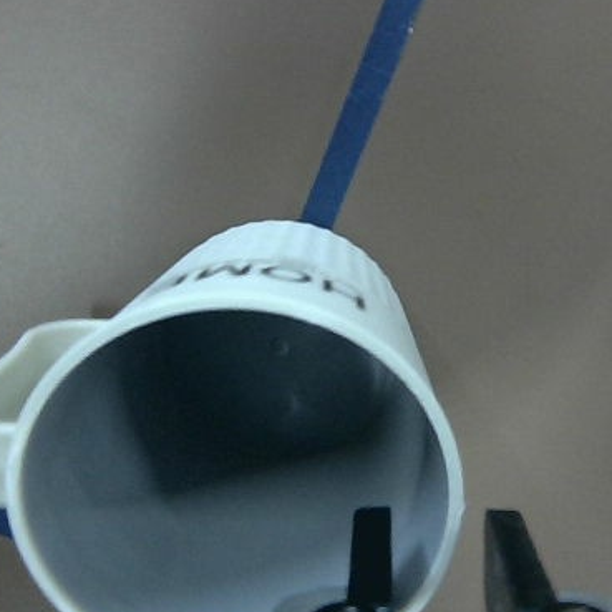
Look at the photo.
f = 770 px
Say the move that gets the fingers lined up with the cup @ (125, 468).
left: 2.9 inches; up: 0.4 inches
if the hand moves 0.5 inches straight ahead, does it still fall short of the cup
yes
